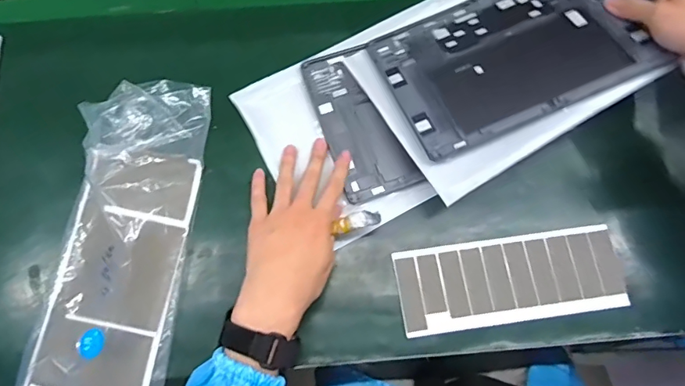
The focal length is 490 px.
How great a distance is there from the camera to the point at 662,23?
454 millimetres

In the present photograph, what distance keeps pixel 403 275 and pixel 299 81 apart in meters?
0.232

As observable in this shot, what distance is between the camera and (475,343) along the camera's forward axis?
1.527ft

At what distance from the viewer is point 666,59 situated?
45.1cm

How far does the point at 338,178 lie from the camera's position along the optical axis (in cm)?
47.6

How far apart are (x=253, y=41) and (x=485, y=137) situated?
293 millimetres

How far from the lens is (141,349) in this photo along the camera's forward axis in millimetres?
449

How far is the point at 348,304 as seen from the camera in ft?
1.525

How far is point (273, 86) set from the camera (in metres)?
0.524

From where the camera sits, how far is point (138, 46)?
54.4 centimetres

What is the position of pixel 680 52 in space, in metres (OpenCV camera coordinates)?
(0.306, -0.127, 0.445)

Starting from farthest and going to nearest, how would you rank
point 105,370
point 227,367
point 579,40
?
point 579,40
point 105,370
point 227,367

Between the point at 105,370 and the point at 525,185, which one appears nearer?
the point at 105,370

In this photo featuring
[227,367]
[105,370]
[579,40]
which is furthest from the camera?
[579,40]

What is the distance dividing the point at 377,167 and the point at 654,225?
0.944 ft

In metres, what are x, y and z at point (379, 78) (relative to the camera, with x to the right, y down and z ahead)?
(0.039, -0.120, 0.510)

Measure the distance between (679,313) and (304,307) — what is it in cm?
36.6

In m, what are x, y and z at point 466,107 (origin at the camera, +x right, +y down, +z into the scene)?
(0.122, -0.084, 0.482)

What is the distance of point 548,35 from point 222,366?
1.460ft

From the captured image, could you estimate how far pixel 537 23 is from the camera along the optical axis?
20.10 inches

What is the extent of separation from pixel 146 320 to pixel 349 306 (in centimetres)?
18.9

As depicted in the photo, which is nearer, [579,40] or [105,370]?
[105,370]
